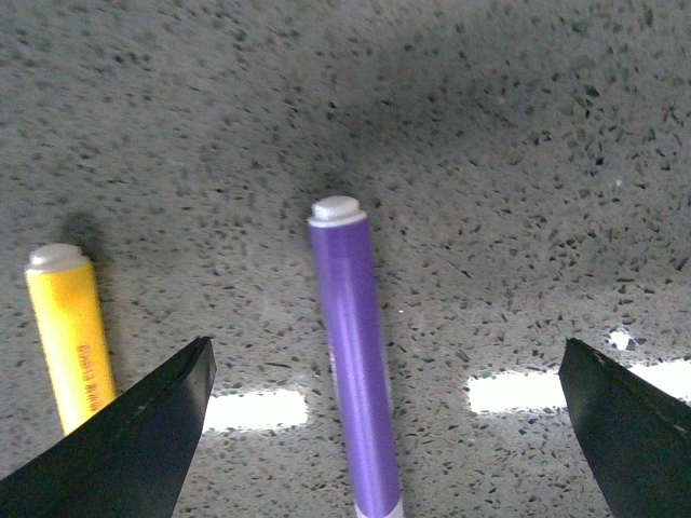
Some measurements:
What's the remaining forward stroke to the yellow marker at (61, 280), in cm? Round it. 3 centimeters
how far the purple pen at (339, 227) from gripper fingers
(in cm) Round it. 4 centimeters
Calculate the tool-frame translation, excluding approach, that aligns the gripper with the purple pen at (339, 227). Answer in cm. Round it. 1 centimeter to the left, 2 centimeters up
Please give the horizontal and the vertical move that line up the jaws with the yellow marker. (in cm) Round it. 9 centimeters to the left, 0 centimeters up
